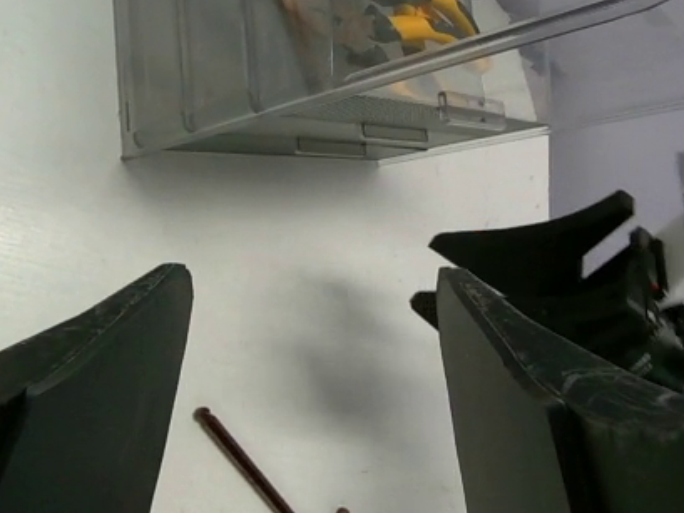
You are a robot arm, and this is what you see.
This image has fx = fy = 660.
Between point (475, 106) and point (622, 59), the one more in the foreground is point (475, 106).
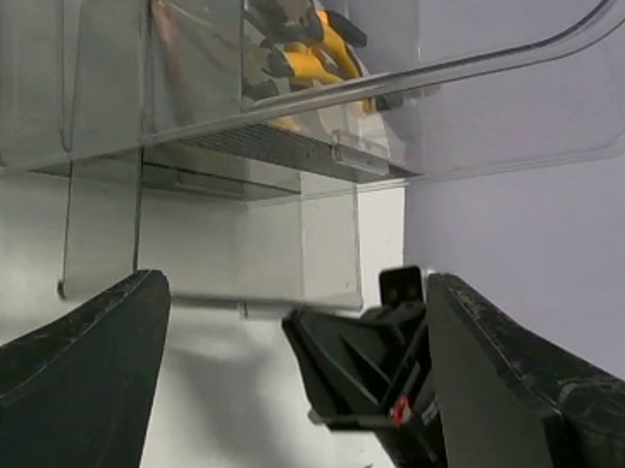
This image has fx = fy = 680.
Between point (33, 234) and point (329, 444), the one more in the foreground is point (33, 234).
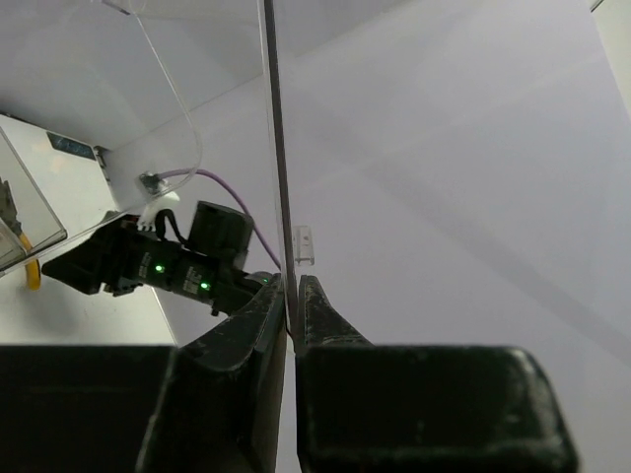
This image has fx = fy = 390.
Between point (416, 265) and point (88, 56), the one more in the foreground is point (88, 56).
